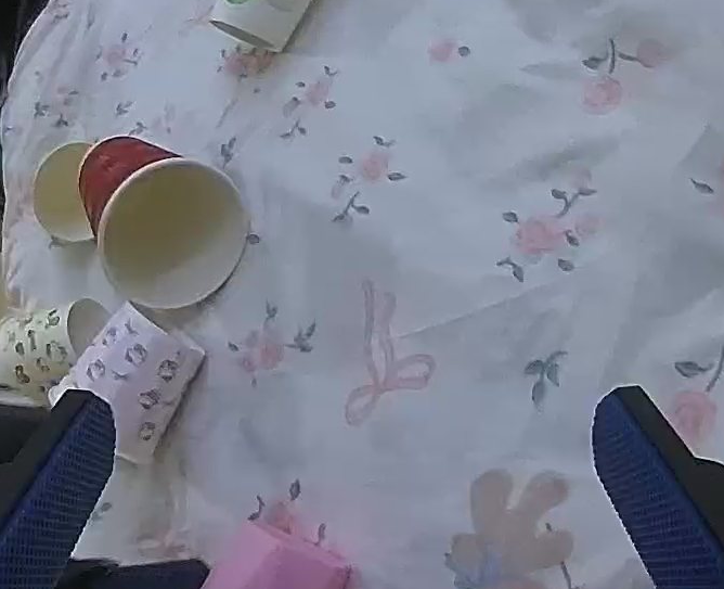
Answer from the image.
the depth at point <478, 38> (centimetres)?
=> 31.6
Is point <461, 187> or is point <22, 564> the farther one from the camera?
=> point <461, 187>
Say the depth of point <57, 297>. (Unit: centimetres)
=> 47.9
Point <169, 449> nearer to the lens than point <184, 61>?
=> yes
Give the depth of point <447, 85> relative to the camera. (Unit: centimetres)
=> 32.1
